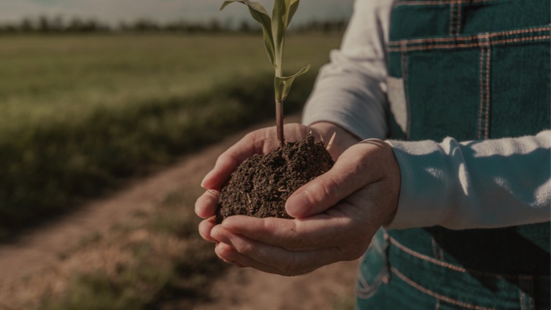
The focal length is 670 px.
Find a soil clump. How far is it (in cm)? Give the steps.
Position in the image: (271, 180)
Edge pixels: (215, 214), (325, 147)
Size in pixels = √((325 − 215)² + (214 − 147)²) = 129 px
Actual size ≈ 10.7 cm
Distance from the camera = focal length × actual size / size in pixels = 670 × 10.7 / 129 = 55.6 cm
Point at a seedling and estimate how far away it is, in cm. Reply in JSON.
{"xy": [287, 12], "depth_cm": 53.3}
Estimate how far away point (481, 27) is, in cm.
61.9
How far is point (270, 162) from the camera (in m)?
0.560
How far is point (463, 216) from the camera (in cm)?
53.5
